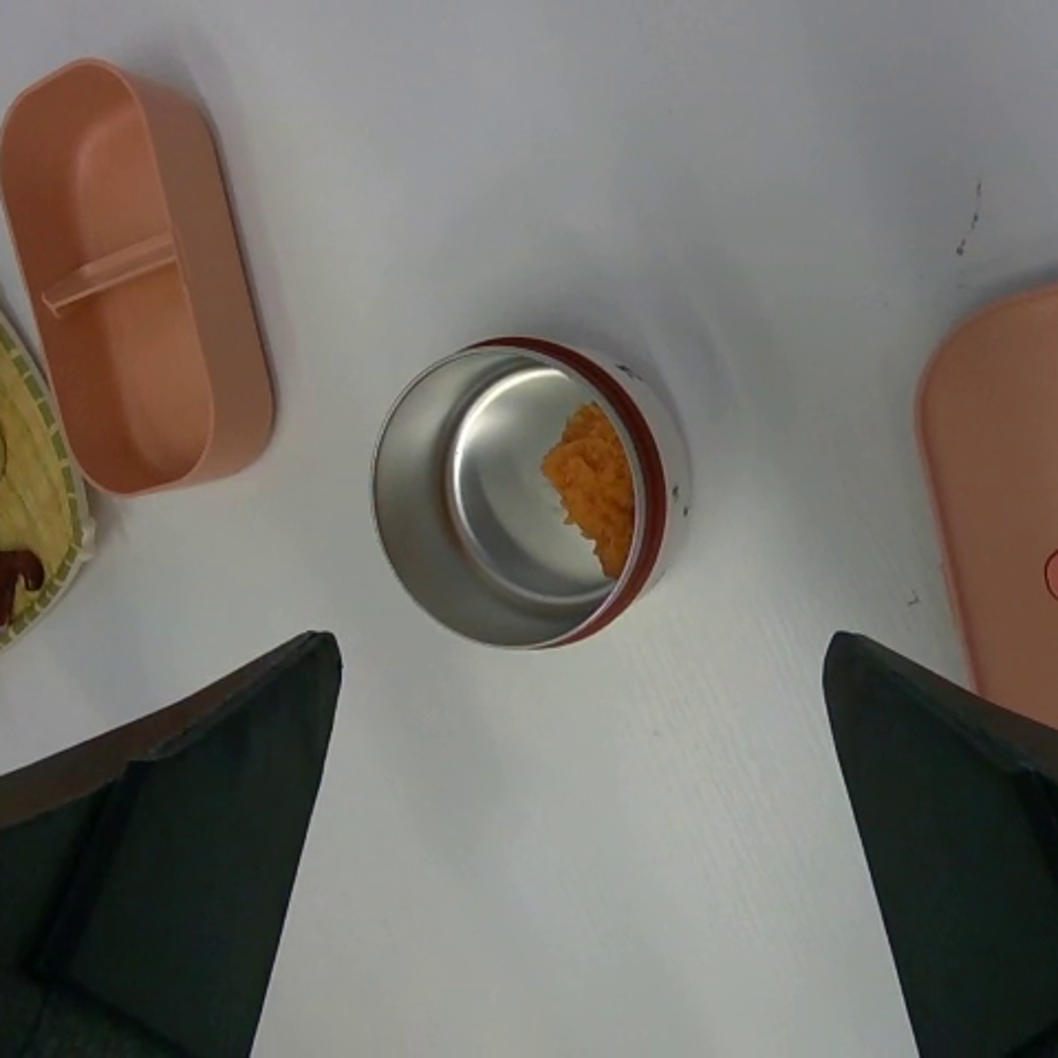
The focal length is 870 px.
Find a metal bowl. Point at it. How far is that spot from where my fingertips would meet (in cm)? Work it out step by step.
Where the fingertips would meet: at (578, 651), depth ≈ 14.9 cm
Metal bowl: at (479, 541), depth ≈ 36.8 cm
Ahead = object depth - fingertip depth = 36.8 - 14.9 = 21.9 cm
Right of the fingertips ≈ -4.5 cm
Down from the fingertips ≈ -1.8 cm
Straight-line distance = sqrt(ahead^2 + right^2 + down^2) = sqrt(21.9^2 + (-4.5)^2 + (-1.8)^2) = 22.4 cm
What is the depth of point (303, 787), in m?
0.13
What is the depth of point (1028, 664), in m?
0.29
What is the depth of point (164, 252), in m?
0.39
